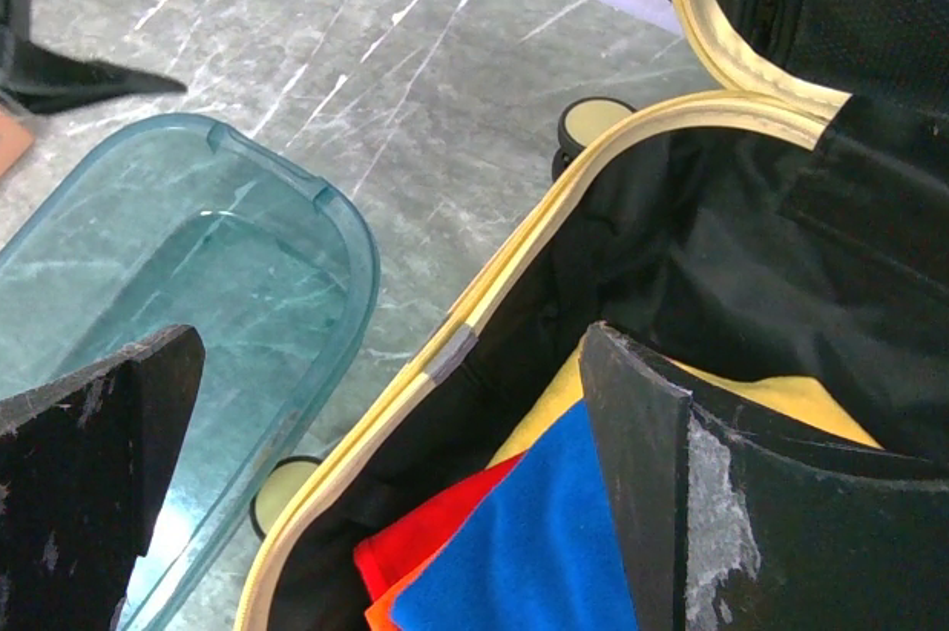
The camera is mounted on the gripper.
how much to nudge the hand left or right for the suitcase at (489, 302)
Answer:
right 4.2cm
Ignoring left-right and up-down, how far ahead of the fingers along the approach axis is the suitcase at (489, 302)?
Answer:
11.2cm
